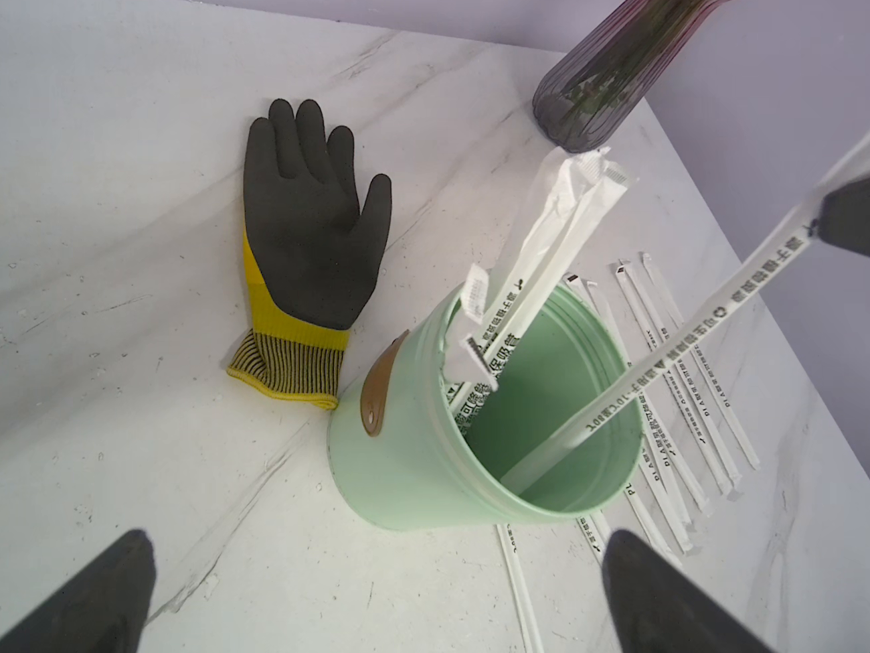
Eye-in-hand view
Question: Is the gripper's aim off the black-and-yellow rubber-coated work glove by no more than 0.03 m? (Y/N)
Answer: N

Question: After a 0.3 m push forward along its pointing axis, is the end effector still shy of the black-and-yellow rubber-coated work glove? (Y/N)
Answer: N

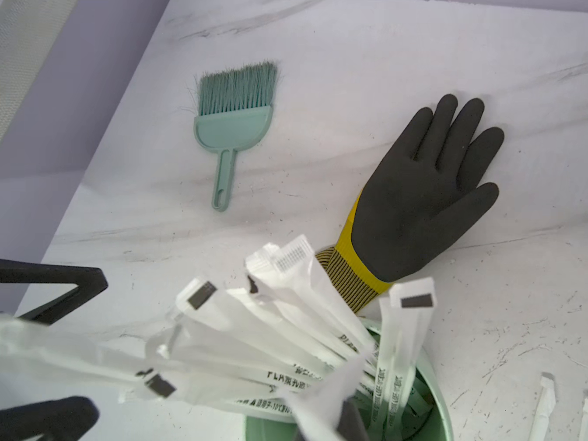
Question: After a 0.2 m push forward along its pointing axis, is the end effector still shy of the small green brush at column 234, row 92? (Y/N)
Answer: Y

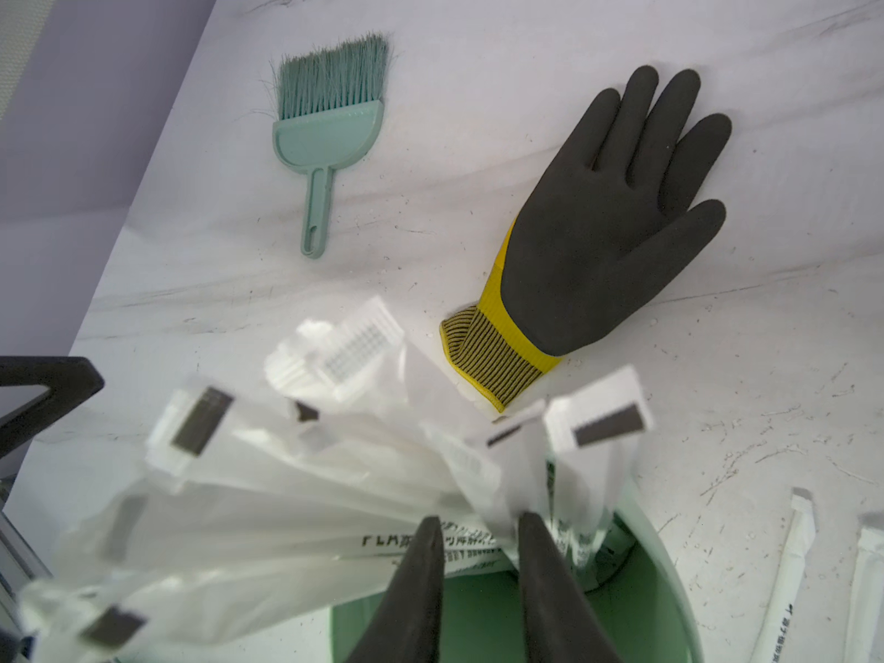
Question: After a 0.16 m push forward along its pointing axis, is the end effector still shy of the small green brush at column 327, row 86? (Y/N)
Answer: Y

